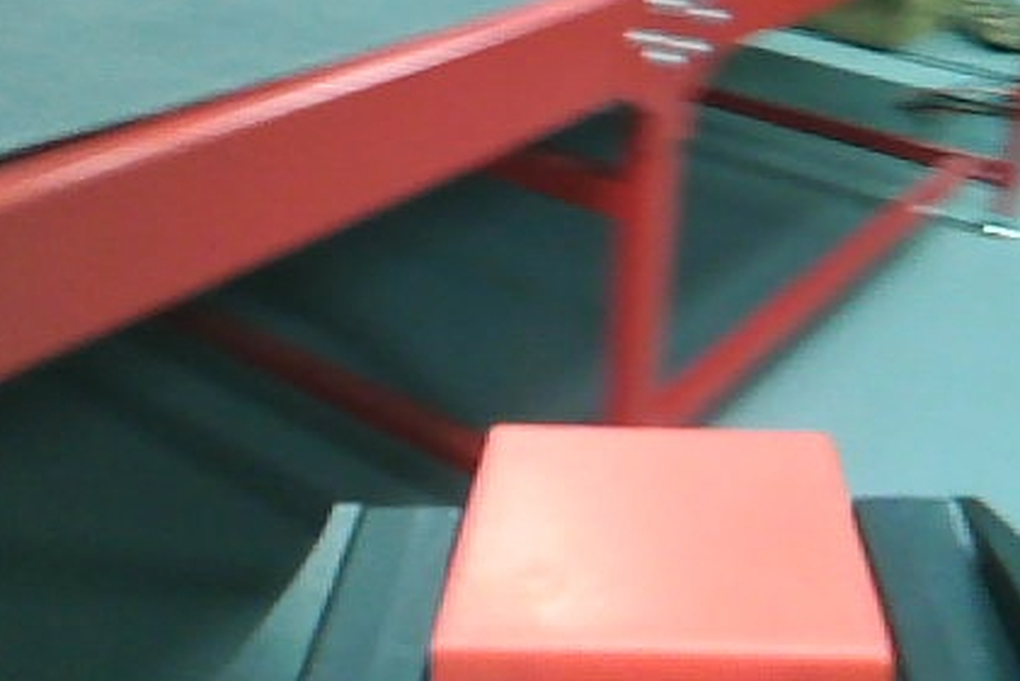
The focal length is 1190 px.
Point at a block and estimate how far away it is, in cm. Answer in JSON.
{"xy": [665, 645], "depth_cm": 9.2}
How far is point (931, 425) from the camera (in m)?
1.813
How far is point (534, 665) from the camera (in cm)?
9.3
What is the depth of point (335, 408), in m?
1.788
